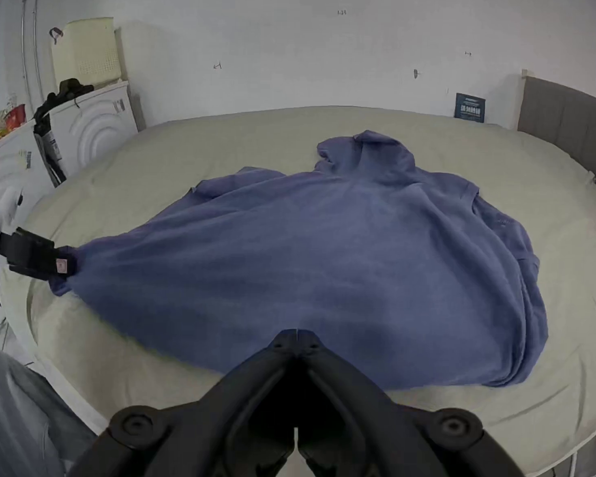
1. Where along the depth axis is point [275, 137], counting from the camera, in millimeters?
around 531 millimeters
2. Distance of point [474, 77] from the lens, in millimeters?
around 697 millimeters
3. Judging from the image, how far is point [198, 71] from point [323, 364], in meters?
around 1.396 meters
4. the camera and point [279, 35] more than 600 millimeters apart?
yes
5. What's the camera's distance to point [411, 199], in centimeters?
around 26.4 centimeters
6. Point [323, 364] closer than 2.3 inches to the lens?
no
